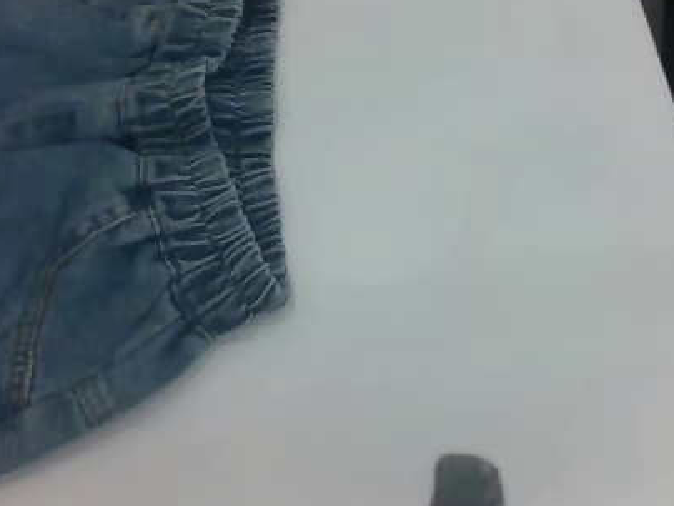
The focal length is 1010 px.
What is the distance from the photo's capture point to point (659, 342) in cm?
46.2

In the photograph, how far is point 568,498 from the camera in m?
0.430

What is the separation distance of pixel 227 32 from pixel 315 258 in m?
0.154

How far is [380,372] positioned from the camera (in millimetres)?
468

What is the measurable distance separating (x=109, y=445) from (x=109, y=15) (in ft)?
0.818

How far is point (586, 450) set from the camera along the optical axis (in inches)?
17.33

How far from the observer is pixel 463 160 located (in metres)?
0.523

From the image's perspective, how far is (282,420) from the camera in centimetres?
46.1

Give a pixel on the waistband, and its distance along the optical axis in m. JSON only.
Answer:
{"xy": [217, 163], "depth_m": 0.533}

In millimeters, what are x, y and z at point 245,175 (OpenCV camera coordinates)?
(-48, -40, 530)

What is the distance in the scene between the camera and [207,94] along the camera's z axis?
0.557 m

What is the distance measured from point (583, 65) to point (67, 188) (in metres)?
0.282

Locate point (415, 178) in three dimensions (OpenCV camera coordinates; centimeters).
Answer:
(4.0, -3.8, 52.0)

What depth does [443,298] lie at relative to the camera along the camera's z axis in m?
0.485

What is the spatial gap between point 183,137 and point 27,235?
0.094m
